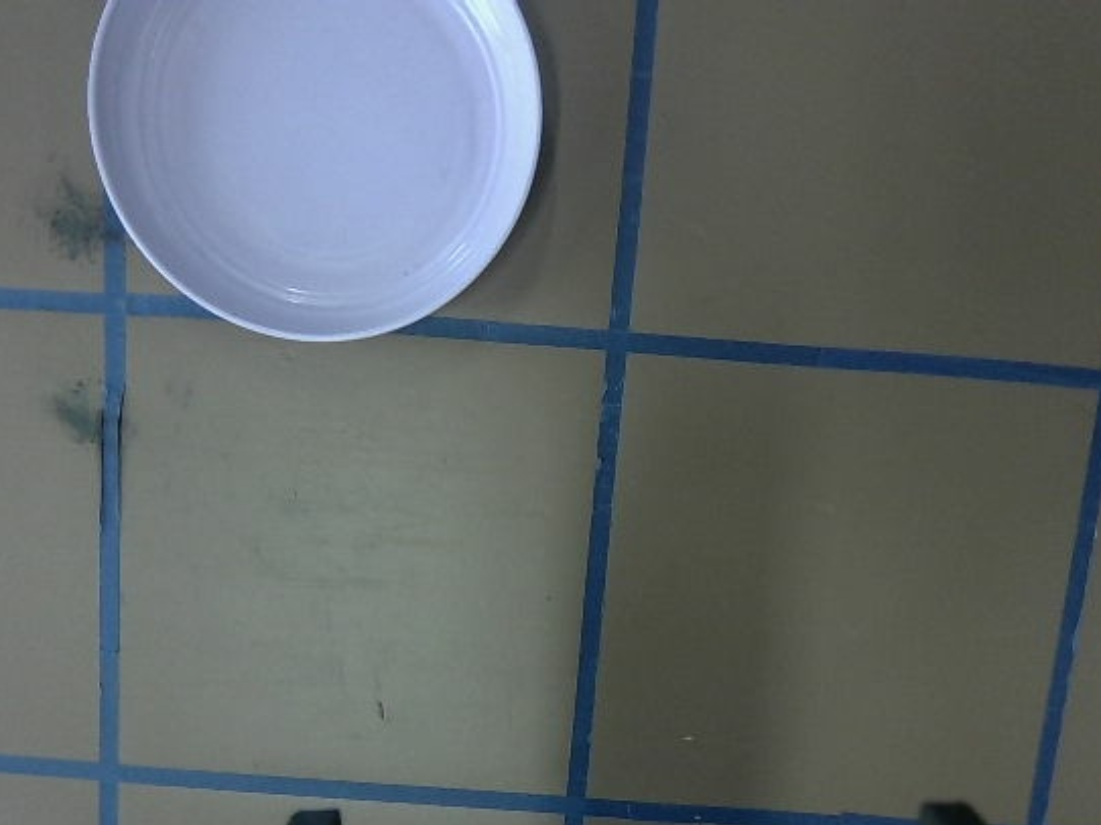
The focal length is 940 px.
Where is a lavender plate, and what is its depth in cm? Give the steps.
Location: (313, 165)
Edges: (98, 170), (535, 170)
Size in pixels = 535 - 98 = 437 px
Real size: about 19.2 cm
Depth = focal length * real size / size in pixels = 940 * 19.2 / 437 = 41.3 cm
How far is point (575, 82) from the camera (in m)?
0.432
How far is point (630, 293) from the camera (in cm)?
44.6
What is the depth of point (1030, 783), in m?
0.484
